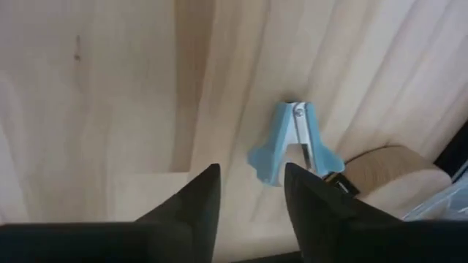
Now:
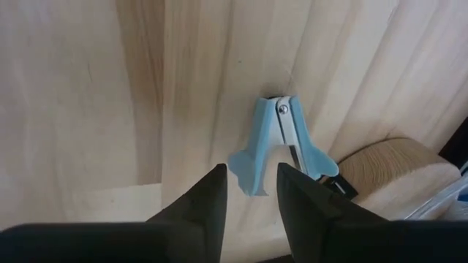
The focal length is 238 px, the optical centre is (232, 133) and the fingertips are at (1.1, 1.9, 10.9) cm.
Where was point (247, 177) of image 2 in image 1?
[266, 170]
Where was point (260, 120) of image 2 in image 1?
[280, 120]
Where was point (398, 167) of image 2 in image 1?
[396, 172]
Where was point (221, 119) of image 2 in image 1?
[245, 118]
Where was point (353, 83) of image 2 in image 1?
[359, 94]
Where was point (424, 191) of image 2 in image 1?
[417, 195]
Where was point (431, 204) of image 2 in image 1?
[424, 207]
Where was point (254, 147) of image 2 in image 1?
[273, 143]
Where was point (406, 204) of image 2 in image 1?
[402, 205]
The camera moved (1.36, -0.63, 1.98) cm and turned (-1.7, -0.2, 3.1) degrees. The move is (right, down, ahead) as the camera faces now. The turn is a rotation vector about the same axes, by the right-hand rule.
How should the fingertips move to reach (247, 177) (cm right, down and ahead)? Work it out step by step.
In image 1: (266, 170)
Lens distortion: small
With the camera's turn undone = (266, 170) rotated by (1.7, 0.2, -3.1) degrees = (268, 161)
Disparity in x = 268 - 247 = 21 px
Pixels from centre = 268 - 232 = 36 px
Depth = (focal length × move right - pixels from centre × move ahead) / disparity = (238 × 1.36 - 36 × 1.98) / 21 = (323.68 - 71.28) / 21 = 252.4 / 21 = 12.0 cm
Right of the camera = (x - centre x) × depth / focal length = (247 - 232) × 12.0 / 238 = 0.8 cm
Down from the camera = (y - centre y) × depth / focal length = (177 - 133) × 12.0 / 238 = 2.2 cm
From the fingertips = (right, down, depth) - fingertips = (0.8, 2.2, 12.0) - (1.1, 1.9, 10.9) = (-0.3, 0.3, 1.1) cm
Between the fingers? maybe
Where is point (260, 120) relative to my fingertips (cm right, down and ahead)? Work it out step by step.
In image 1: (280, 120)
Lens distortion: small
With the camera's turn undone = (280, 120) rotated by (1.7, 0.2, -3.1) degrees = (280, 110)
Disparity in x = 280 - 260 = 20 px
Pixels from centre = 280 - 232 = 48 px
Depth = (focal length × move right - pixels from centre × move ahead) / disparity = (238 × 1.36 - 48 × 1.98) / 20 = (323.68 - 95.04) / 20 = 228.64 / 20 = 11.4 cm
Right of the camera = (x - centre x) × depth / focal length = (260 - 232) × 11.4 / 238 = 1.3 cm
Down from the camera = (y - centre y) × depth / focal length = (120 - 133) × 11.4 / 238 = -0.6 cm
From the fingertips = (right, down, depth) - fingertips = (1.3, -0.6, 11.4) - (1.1, 1.9, 10.9) = (0.2, -2.5, 0.5) cm
Between the fingers? no
